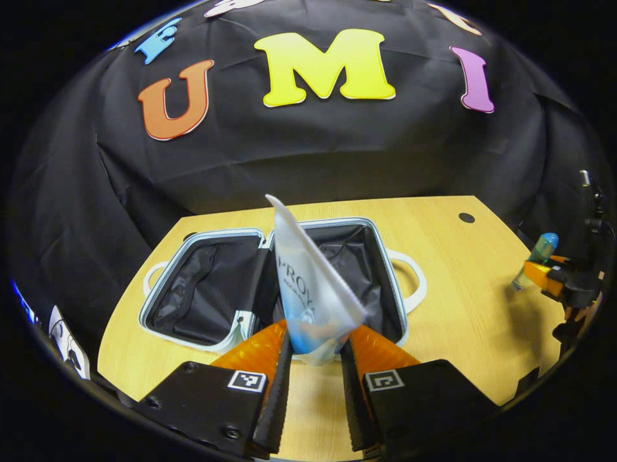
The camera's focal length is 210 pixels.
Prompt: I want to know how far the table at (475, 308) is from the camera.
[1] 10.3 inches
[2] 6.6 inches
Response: 1

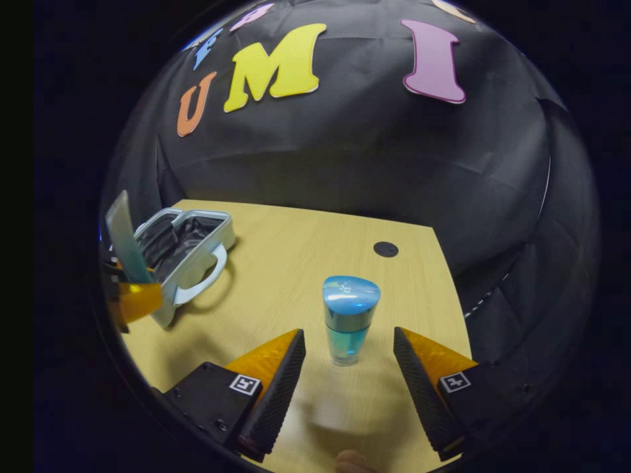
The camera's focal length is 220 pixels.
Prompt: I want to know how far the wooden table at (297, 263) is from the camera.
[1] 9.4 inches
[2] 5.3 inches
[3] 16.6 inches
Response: 3

